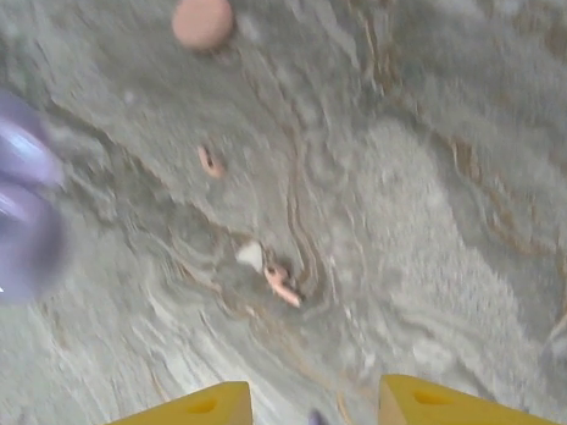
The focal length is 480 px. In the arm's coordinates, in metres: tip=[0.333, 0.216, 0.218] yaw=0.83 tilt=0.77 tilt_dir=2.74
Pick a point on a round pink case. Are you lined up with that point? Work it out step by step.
Round pink case: pixel (203, 18)
Going straight down, the gripper lands at: (422, 368)
Gap right in the picture ~ -0.139 m
Gap up in the picture ~ 0.255 m
Picture right, in the arm's axes = (cos(yaw), sin(yaw)) = (cos(0.83), sin(0.83)) = (0.675, 0.738)
Picture up, in the arm's axes = (-sin(yaw), cos(yaw)) = (-0.738, 0.675)
Move = gap right * picture right + gap up * picture up = -0.139 * (0.675, 0.738) + 0.255 * (-0.738, 0.675) = (-0.282, 0.070) m
Goal = tip + move = (0.333, 0.216) + (-0.282, 0.070) = (0.051, 0.286) m
Distance to move = sqrt((-0.282)**2 + 0.070**2) = 0.291 m
Lined up (within 0.02 m)? 0.291 >= 0.02, so no
